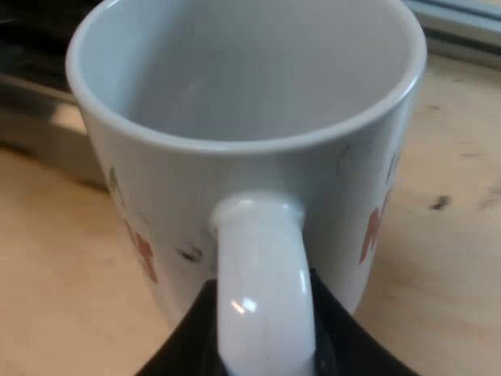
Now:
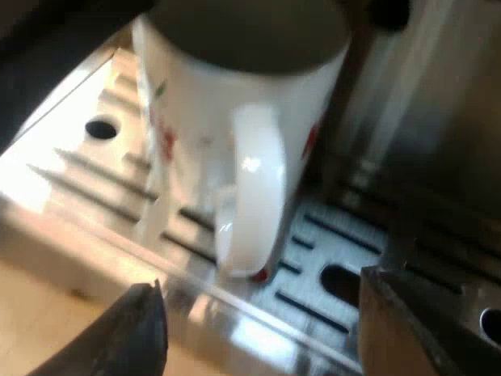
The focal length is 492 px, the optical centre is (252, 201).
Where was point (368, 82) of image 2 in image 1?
out of view
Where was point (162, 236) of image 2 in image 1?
out of view
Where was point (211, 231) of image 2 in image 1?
out of view
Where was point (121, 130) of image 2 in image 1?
out of view
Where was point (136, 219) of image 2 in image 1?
out of view
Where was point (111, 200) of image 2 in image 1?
out of view
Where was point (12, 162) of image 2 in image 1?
out of view
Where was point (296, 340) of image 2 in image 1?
out of view
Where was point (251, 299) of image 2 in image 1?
out of view
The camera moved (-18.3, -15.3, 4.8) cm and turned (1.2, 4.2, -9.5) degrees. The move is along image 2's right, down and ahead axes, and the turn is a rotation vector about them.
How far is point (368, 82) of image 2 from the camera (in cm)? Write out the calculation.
Same point in image 1: out of view, so can't triangulate
Depth ≈ 24.8 cm
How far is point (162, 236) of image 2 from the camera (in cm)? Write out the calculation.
Same point in image 1: out of view, so can't triangulate
Depth ≈ 24.4 cm
